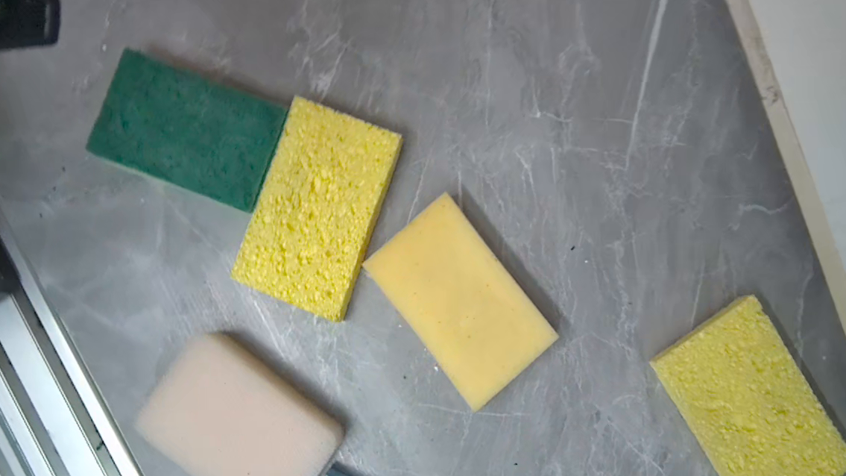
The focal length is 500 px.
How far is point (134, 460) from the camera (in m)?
0.340
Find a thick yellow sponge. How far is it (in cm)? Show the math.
Position in the image: (734, 383)
Endpoints: (702, 446), (807, 381)
Span in the image = √((807 - 702)² + (446 - 381)²) = 123 px
True span ≈ 7.9 cm
Depth = focal length · true span / span in the image = 500 · 7.9 / 123 = 32.1 cm
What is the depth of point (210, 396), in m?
0.312
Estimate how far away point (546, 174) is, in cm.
35.0
